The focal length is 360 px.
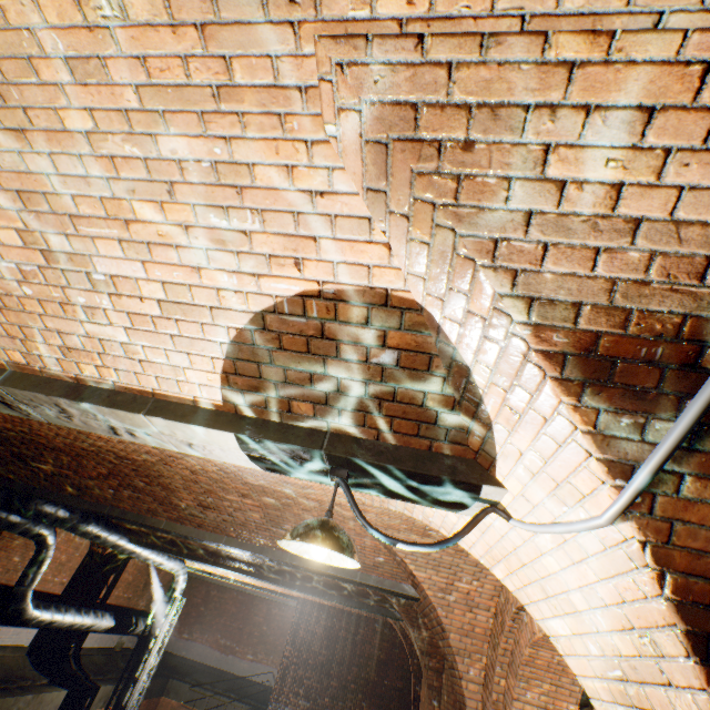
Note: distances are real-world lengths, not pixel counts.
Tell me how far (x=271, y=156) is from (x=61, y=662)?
70.4 ft

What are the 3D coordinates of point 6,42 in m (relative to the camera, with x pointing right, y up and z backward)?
(-1.22, 1.09, -1.24)

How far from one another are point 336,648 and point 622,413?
15941mm

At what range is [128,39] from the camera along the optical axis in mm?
1146

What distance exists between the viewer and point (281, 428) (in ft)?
7.38

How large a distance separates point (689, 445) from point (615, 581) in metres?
0.69

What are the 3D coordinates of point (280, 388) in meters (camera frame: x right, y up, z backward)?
(-0.44, -0.20, -2.10)

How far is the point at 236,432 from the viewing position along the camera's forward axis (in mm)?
2248

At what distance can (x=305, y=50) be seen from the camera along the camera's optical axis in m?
1.06

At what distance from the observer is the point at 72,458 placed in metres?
5.98

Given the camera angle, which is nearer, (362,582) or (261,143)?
(261,143)

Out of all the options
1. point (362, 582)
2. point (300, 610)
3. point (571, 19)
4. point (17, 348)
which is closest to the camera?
point (571, 19)

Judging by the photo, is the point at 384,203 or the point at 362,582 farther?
the point at 362,582

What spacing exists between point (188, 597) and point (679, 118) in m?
29.5

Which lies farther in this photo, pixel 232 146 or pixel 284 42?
pixel 232 146

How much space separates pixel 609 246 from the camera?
1132 mm

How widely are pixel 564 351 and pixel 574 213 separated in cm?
46

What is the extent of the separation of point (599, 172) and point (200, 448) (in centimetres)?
272

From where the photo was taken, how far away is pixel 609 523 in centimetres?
133

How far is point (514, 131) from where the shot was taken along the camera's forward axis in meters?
1.04

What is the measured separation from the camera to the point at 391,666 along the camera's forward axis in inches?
500

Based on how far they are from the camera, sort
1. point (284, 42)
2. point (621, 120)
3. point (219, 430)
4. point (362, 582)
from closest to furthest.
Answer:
1. point (621, 120)
2. point (284, 42)
3. point (219, 430)
4. point (362, 582)

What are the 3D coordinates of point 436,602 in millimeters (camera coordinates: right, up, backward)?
(1182, -3593, -5145)
